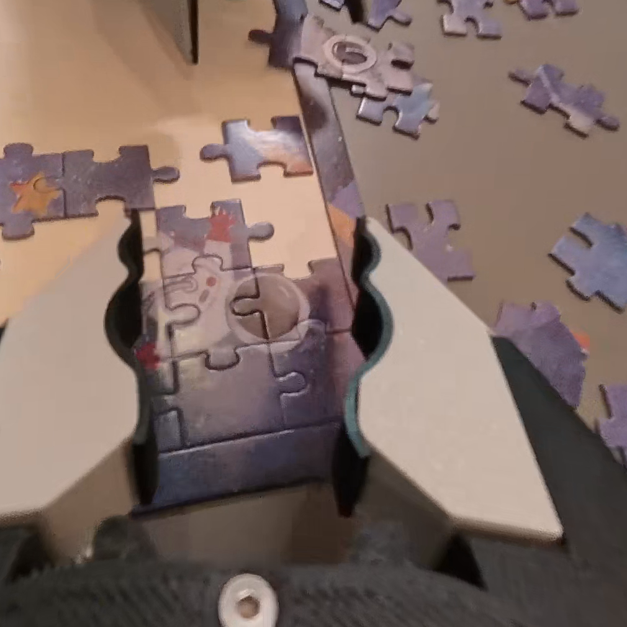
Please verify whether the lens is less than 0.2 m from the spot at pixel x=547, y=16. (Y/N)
N
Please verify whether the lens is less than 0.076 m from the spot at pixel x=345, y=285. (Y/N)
N
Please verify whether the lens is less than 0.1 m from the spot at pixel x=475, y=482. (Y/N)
Y
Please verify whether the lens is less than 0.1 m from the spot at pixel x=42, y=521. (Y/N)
Y
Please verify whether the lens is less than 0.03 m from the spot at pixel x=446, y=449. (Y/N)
N
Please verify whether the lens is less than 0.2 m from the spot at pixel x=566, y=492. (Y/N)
Y
